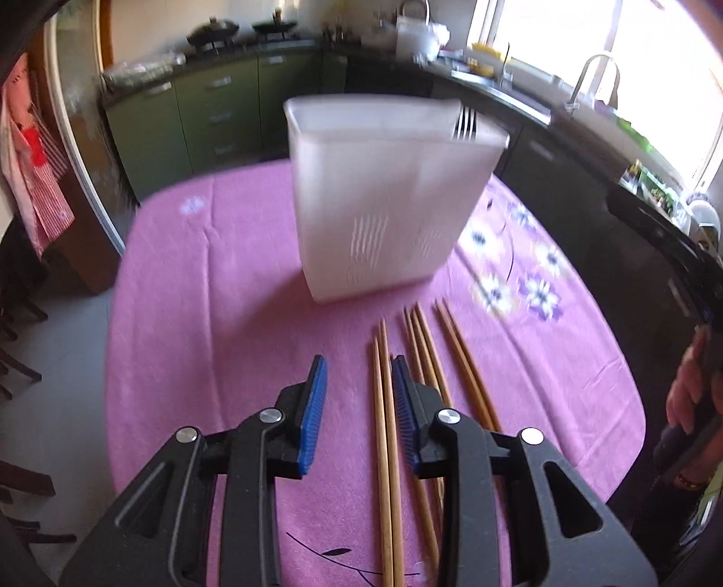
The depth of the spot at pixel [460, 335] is 245 mm.
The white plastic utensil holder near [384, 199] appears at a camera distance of 166 mm.
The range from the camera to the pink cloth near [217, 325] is 227 mm.
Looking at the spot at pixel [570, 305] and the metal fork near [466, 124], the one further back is the spot at pixel [570, 305].
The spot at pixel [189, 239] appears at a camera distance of 279 mm.
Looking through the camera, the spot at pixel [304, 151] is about 127 mm away.
